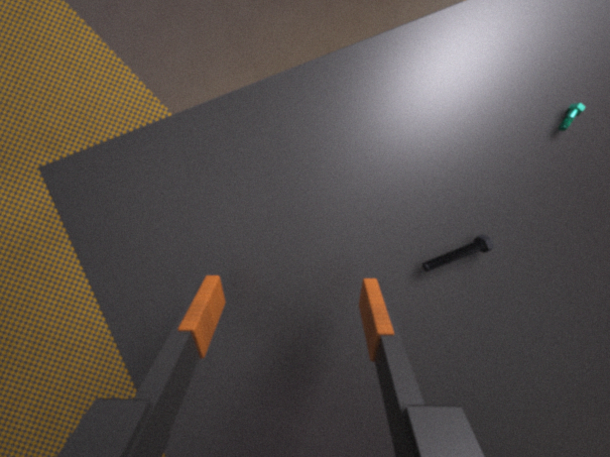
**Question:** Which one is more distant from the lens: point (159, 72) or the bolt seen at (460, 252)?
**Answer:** point (159, 72)

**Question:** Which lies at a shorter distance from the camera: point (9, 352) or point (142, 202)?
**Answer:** point (142, 202)

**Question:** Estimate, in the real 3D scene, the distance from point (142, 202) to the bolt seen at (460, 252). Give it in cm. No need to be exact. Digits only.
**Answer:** 24

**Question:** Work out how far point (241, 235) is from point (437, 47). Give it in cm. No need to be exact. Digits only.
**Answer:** 22

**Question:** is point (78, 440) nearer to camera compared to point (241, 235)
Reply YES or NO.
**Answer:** YES.

